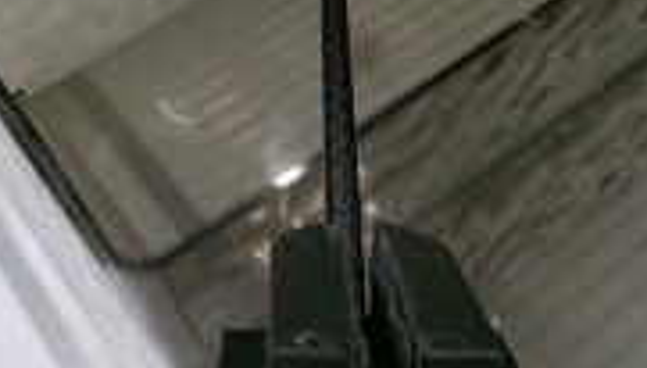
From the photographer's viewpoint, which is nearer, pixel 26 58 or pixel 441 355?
pixel 441 355

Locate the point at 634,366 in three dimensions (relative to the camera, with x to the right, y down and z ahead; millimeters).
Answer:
(91, 54, 230)

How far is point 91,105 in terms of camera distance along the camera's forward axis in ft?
1.003

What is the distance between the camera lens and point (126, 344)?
245mm

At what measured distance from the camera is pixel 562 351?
0.234m

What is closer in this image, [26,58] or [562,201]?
[562,201]

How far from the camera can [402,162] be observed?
21.1cm

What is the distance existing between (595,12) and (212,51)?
5.91 inches

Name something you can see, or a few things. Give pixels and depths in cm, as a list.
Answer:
- bins (516, 105): 24.0 cm

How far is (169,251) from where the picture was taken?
173 mm

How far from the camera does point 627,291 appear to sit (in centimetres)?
24.4

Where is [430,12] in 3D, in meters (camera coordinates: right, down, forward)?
(0.043, -0.069, 0.323)

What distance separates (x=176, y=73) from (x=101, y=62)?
0.110 ft

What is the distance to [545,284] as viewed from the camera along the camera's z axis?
24.7cm

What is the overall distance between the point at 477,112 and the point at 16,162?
17.5 centimetres

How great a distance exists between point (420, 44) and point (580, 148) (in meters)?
0.109

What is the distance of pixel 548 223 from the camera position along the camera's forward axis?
0.246 metres

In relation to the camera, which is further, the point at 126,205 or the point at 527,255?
the point at 126,205
